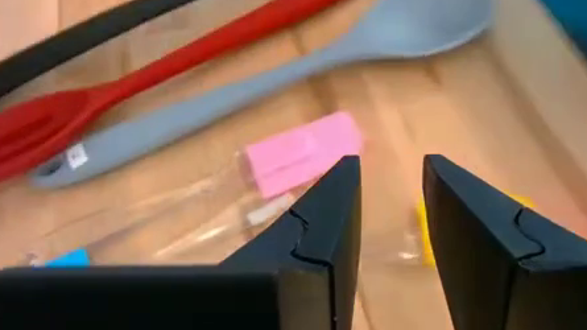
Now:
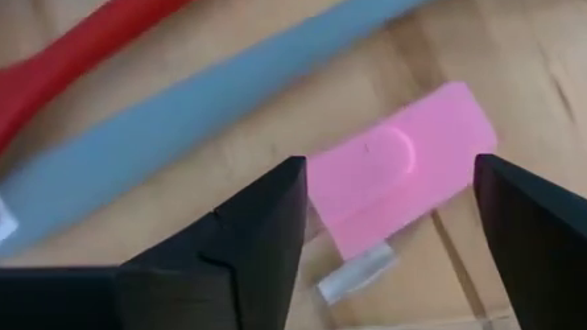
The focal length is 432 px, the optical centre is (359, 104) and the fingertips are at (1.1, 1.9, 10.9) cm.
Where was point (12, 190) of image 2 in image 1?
[89, 144]
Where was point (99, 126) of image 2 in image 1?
[145, 114]
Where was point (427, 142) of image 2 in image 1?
[322, 140]
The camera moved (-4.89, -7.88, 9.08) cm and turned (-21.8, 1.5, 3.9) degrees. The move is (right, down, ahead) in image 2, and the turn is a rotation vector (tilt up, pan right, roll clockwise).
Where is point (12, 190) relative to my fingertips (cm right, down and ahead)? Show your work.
Same point in image 1: (89, 144)
Lens distortion: small
With the camera's turn undone = (89, 144) rotated by (21.8, -1.5, -3.9) degrees = (62, -5)
Disparity in y = -5 - 190 = -195 px
Pixels from centre = -5 - 104 = -109 px
Depth = (focal length * move down - pixels from centre * move ahead) / disparity = (432 * (-7.88) - (-109) * 9.08) / (-195) = (-3404.16 - (-989.72)) / (-195) = -2414.44 / (-195) = 12.4 cm
Right of the camera = (x - centre x) * depth / focal length = (12 - 359) * 12.4 / 432 = -10.0 cm
Down from the camera = (y - centre y) * depth / focal length = (190 - 104) * 12.4 / 432 = 2.5 cm
Offset = (right, down, depth) - fingertips = (-10.0, 2.5, 12.4) - (1.1, 1.9, 10.9) = (-11.1, 0.6, 1.5) cm
Between the fingers? no
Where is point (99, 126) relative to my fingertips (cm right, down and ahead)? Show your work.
Same point in image 1: (145, 114)
Lens distortion: small
With the camera's turn undone = (145, 114) rotated by (21.8, -1.5, -3.9) degrees = (112, -42)
Disparity in y = -42 - 126 = -168 px
Pixels from centre = -42 - 104 = -146 px
Depth = (focal length * move down - pixels from centre * move ahead) / disparity = (432 * (-7.88) - (-146) * 9.08) / (-168) = (-3404.16 - (-1325.68)) / (-168) = -2078.48 / (-168) = 12.4 cm
Right of the camera = (x - centre x) * depth / focal length = (99 - 359) * 12.4 / 432 = -7.5 cm
Down from the camera = (y - centre y) * depth / focal length = (126 - 104) * 12.4 / 432 = 0.6 cm
Offset = (right, down, depth) - fingertips = (-7.5, 0.6, 12.4) - (1.1, 1.9, 10.9) = (-8.6, -1.3, 1.5) cm
Between the fingers? no
